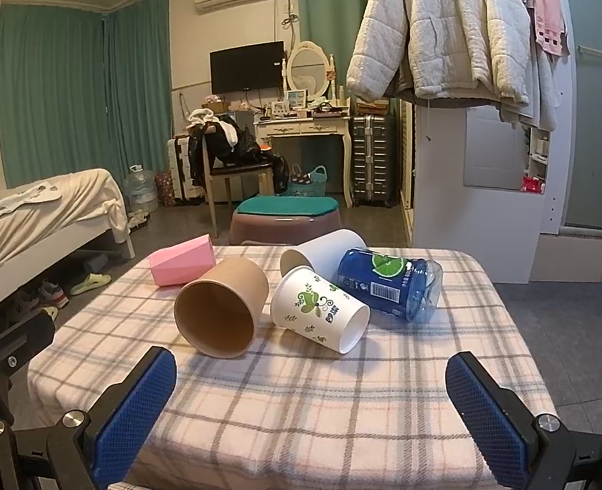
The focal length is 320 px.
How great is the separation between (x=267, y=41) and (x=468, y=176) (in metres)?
2.250

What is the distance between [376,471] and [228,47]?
128.63 inches

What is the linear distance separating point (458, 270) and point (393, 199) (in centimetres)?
213.4

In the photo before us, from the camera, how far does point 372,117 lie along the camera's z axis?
2217 millimetres

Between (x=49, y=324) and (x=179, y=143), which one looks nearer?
(x=49, y=324)

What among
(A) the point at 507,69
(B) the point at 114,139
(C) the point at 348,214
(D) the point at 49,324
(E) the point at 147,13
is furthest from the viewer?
(B) the point at 114,139

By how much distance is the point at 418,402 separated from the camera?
24.0cm

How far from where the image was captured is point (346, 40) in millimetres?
2372

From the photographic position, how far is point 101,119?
10.026 ft

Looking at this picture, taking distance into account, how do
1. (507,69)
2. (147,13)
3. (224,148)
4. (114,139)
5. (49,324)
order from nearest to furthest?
1. (49,324)
2. (507,69)
3. (224,148)
4. (147,13)
5. (114,139)

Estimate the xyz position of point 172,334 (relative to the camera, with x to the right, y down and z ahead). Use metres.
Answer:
(-0.154, 0.105, 0.355)

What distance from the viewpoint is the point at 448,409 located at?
0.745 feet

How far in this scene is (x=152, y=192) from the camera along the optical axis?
2.857 meters

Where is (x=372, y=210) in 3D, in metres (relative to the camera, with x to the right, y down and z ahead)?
(0.545, -0.265, 2.427)

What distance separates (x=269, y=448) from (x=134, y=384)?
0.176 metres

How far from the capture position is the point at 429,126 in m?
1.136

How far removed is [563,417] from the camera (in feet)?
1.971

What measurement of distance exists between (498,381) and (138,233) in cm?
253.6

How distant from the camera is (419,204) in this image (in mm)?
1277

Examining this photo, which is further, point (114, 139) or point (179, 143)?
point (114, 139)

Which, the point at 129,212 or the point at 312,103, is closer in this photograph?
the point at 312,103

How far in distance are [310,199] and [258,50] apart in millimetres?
2270

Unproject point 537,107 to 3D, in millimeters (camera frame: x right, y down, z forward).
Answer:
(905, -546, 926)
